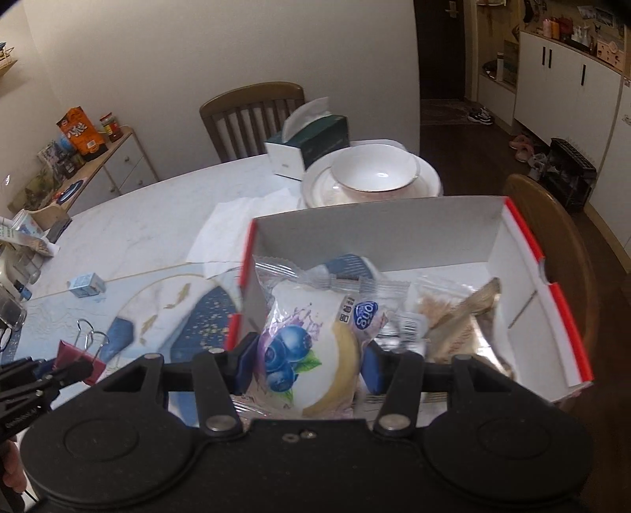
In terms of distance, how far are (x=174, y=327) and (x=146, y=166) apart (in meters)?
1.165

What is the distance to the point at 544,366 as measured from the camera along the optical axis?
190 millimetres

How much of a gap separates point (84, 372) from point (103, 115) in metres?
1.350

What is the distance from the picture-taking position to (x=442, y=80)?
2233 millimetres

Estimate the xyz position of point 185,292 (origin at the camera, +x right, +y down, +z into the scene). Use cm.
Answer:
(-17.8, 3.3, 39.7)

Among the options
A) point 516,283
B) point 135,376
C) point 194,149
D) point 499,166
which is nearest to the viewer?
point 135,376

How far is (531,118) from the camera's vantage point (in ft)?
5.008

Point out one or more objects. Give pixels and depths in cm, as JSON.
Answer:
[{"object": "red box", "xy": [527, 253], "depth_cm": 22.3}, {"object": "blueberry bun packet", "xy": [311, 343], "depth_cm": 11.7}]

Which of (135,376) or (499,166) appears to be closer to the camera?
(135,376)

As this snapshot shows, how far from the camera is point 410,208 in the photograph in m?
0.280

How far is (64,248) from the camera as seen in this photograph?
1.895 ft

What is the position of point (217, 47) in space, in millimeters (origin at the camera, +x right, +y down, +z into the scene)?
(-355, -862, 857)

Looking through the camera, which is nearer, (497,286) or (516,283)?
(497,286)

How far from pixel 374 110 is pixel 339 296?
1.244 m

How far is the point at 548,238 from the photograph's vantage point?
352mm

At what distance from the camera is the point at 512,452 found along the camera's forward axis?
0.131 feet

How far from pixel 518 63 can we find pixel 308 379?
2596 mm

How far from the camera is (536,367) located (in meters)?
0.204
